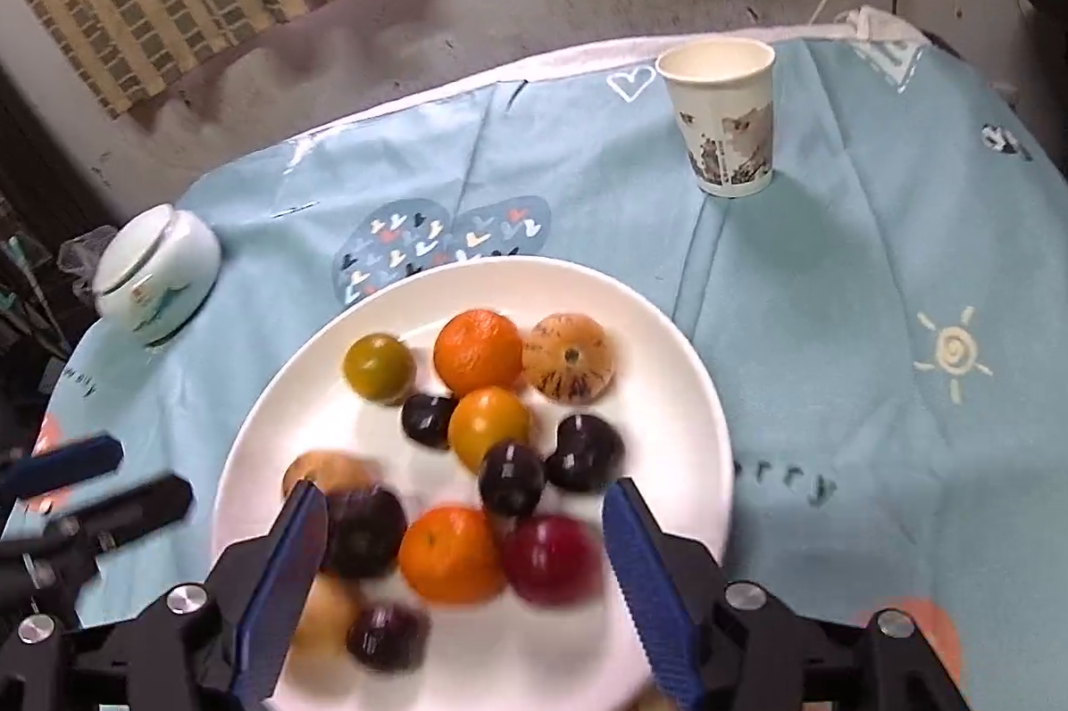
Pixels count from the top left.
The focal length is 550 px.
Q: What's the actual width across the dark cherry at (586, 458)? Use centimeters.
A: 2.8
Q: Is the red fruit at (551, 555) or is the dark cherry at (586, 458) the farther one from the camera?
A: dark cherry
